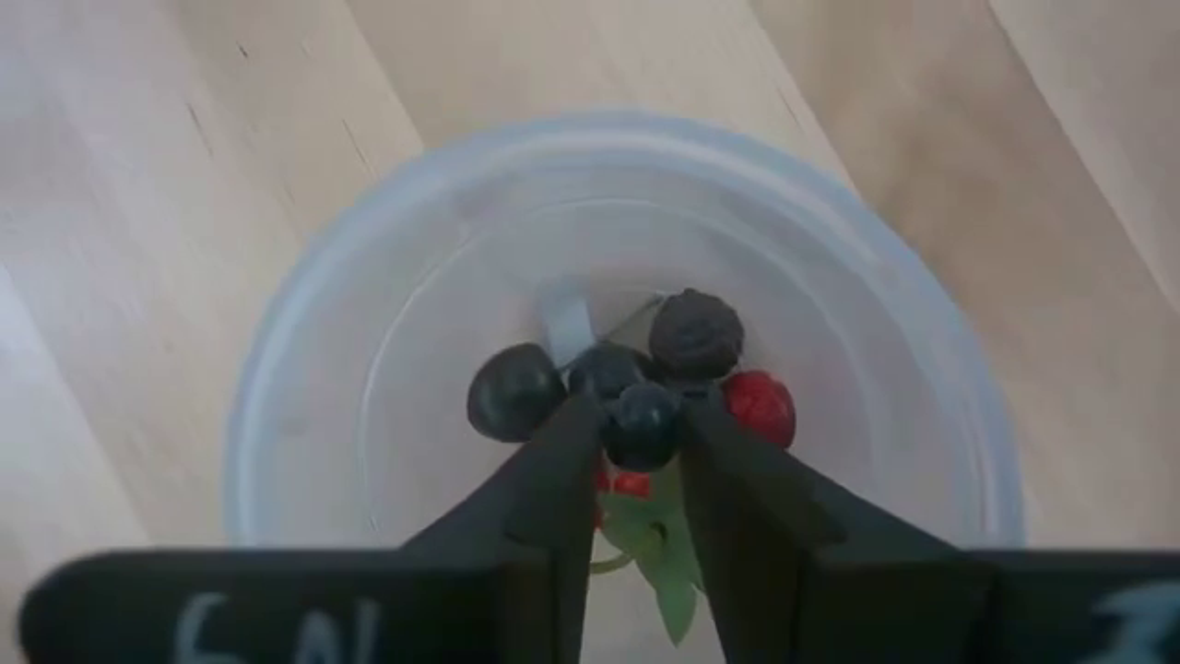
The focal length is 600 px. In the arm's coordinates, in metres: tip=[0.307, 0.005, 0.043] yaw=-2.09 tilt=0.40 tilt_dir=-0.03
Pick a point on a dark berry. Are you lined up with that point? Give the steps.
Dark berry: pixel (642, 428)
Where the gripper would land: (649, 430)
Offset right in the picture: about 0.000 m
Offset up in the picture: about 0.001 m
Picture right, in the arm's axes = (cos(yaw), sin(yaw)) = (cos(-2.09), sin(-2.09)) = (-0.496, -0.868)
Picture up, in the arm's axes = (-sin(yaw), cos(yaw)) = (0.868, -0.496)
Move = offset right * picture right + offset up * picture up = 0.000 * (-0.496, -0.868) + 0.001 * (0.868, -0.496) = (0.001, 0.000) m
Target = tip + move = (0.307, 0.005) + (0.001, 0.000) = (0.308, 0.005) m
Length of the move = sqrt(0.001^2 + 0.000^2) = 0.001 m
Lined up (within 0.02 m)? 0.001 < 0.02, so yes
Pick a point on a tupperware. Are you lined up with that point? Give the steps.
Tupperware: pixel (443, 314)
Where the gripper would land: (649, 430)
Offset right in the picture: about -0.062 m
Offset up in the picture: about 0.021 m
Picture right, in the arm's axes = (cos(yaw), sin(yaw)) = (cos(-2.09), sin(-2.09)) = (-0.496, -0.868)
Picture up, in the arm's axes = (-sin(yaw), cos(yaw)) = (0.868, -0.496)
Move = offset right * picture right + offset up * picture up = -0.062 * (-0.496, -0.868) + 0.021 * (0.868, -0.496) = (0.049, 0.043) m
Target = tip + move = (0.307, 0.005) + (0.049, 0.043) = (0.356, 0.048) m
Length of the move = sqrt(0.049^2 + 0.043^2) = 0.065 m
Lined up (within 0.02 m)? 0.065 >= 0.02, so no
